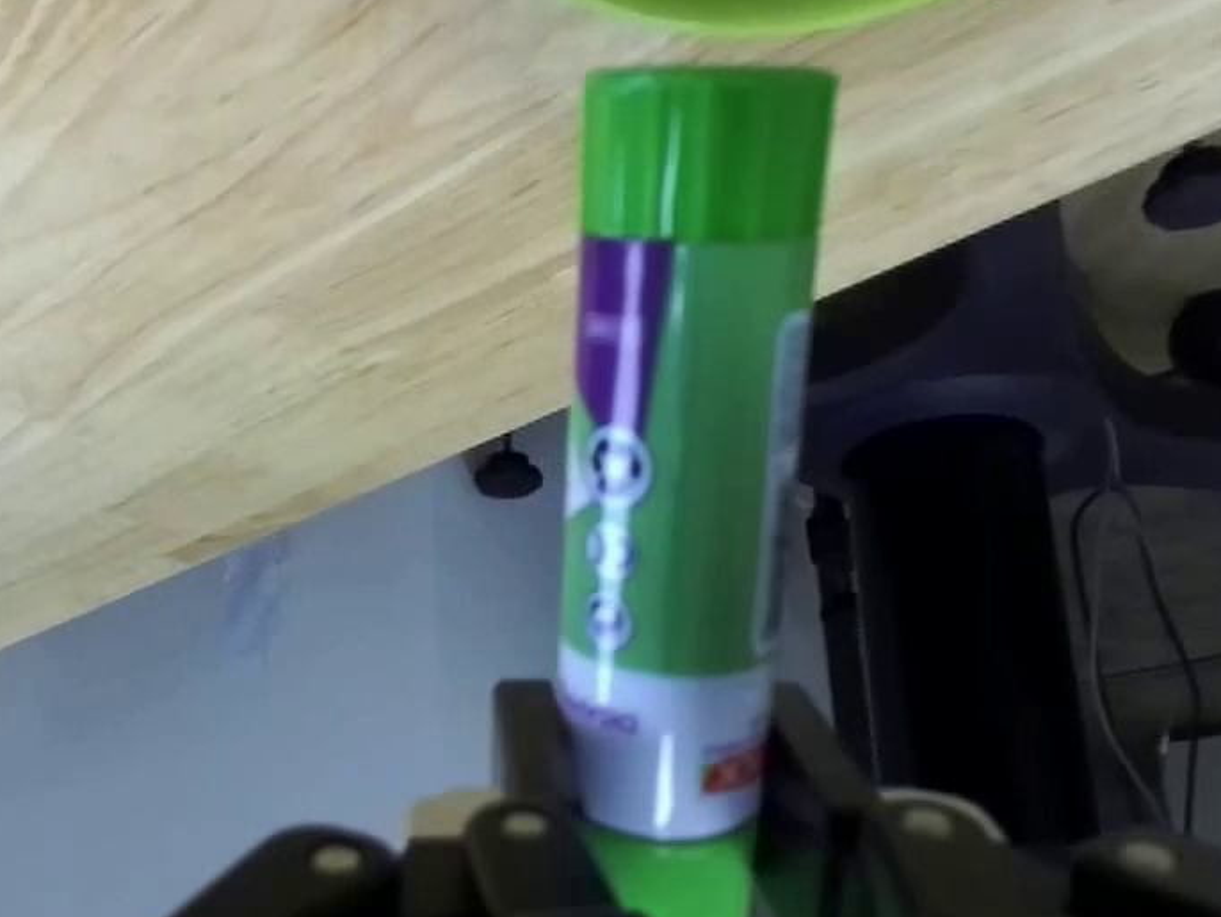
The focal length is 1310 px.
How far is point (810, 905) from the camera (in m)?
0.145
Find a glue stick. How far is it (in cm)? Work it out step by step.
Location: (691, 485)
Endpoints: (567, 520), (790, 539)
Size in the image = √((790 − 567)² + (539 − 520)²) = 224 px
Real size ≈ 2.4 cm
Distance from the camera = focal length × real size / size in the image = 1310 × 2.4 / 224 = 14.0 cm
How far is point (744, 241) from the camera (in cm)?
12.7
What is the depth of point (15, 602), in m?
0.661
